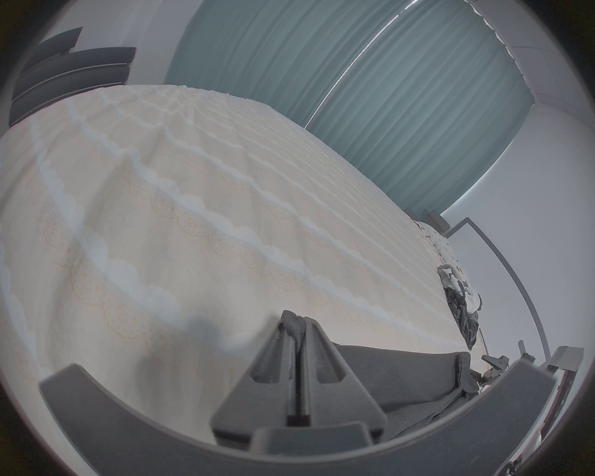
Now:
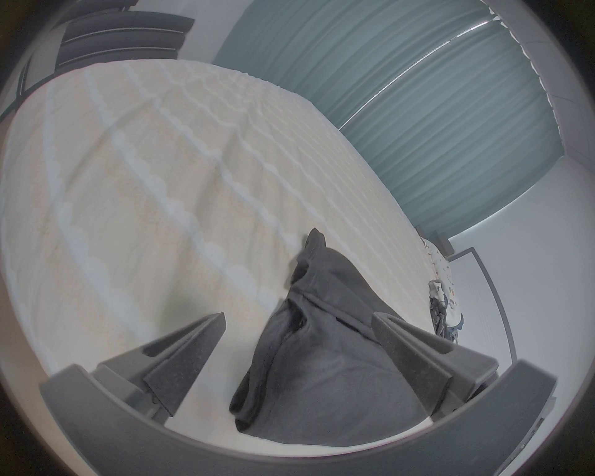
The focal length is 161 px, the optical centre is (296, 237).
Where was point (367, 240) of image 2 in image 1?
[370, 262]
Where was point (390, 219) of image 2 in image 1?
[383, 215]
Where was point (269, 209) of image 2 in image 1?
[182, 298]
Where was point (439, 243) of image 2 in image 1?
[433, 221]
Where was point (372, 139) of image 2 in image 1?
[342, 130]
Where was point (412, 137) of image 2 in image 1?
[383, 119]
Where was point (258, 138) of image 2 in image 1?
[176, 157]
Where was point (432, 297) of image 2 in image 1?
[447, 288]
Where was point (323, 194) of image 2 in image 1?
[294, 216]
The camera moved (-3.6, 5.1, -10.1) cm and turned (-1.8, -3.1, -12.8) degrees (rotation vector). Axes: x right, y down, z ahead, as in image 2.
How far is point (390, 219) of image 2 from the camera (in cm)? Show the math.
Same point in image 1: (383, 215)
Lens distortion: too large to triangulate
Depth ~ 61.6 cm
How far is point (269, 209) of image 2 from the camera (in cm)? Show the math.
Same point in image 1: (182, 298)
Lens distortion: too large to triangulate
Depth ~ 18.4 cm
